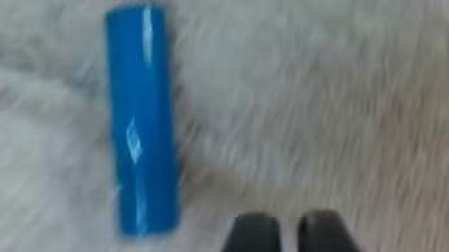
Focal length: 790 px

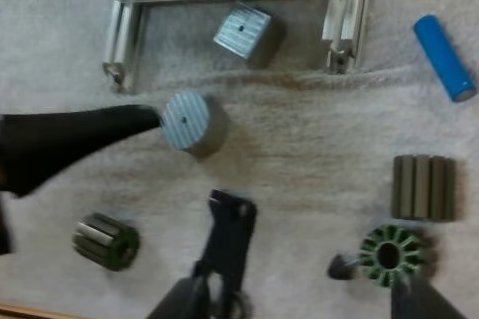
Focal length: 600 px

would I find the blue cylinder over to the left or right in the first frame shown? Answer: Left
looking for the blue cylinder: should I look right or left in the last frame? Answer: Right
